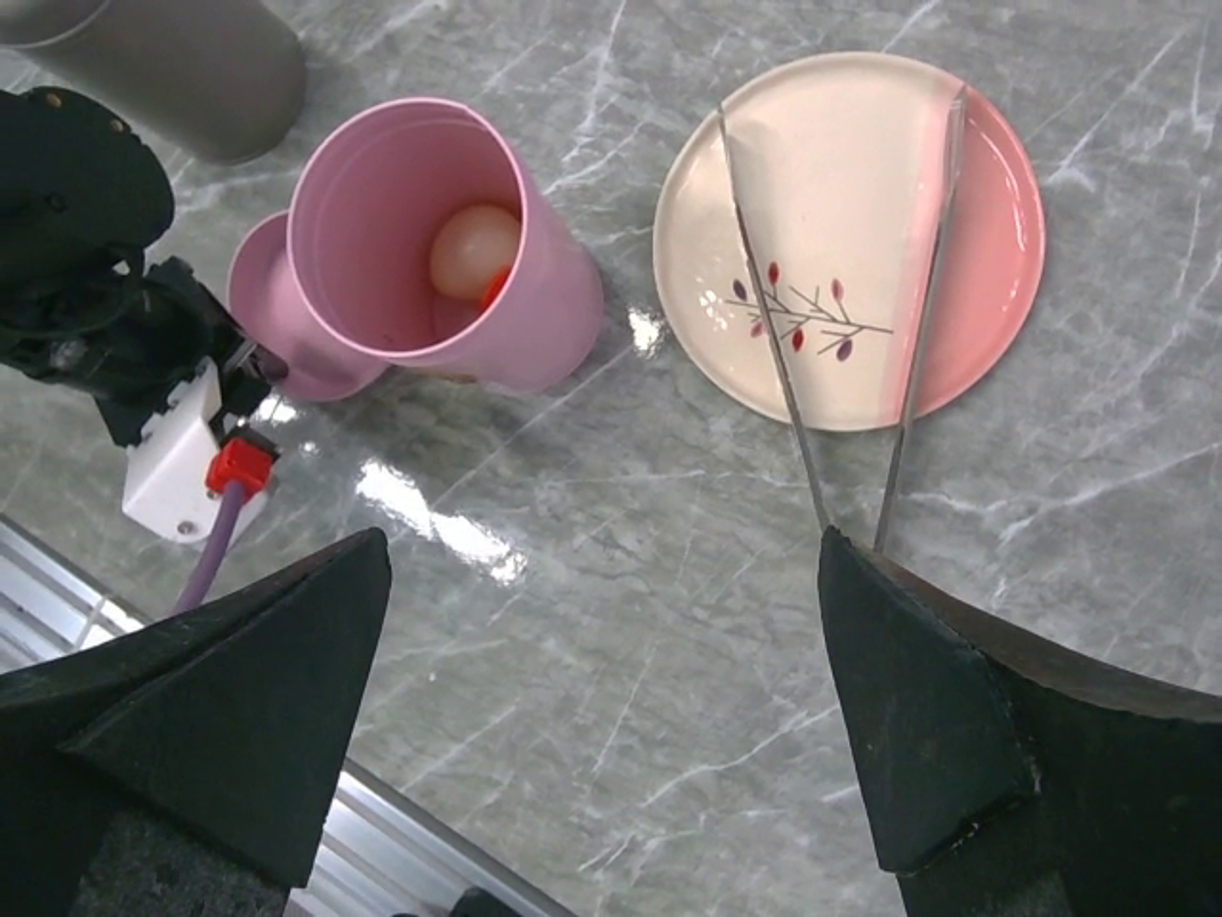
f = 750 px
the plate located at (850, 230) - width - 21.0 centimeters
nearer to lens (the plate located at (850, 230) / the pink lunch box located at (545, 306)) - the pink lunch box
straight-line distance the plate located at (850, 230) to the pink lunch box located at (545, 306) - 19.0 centimeters
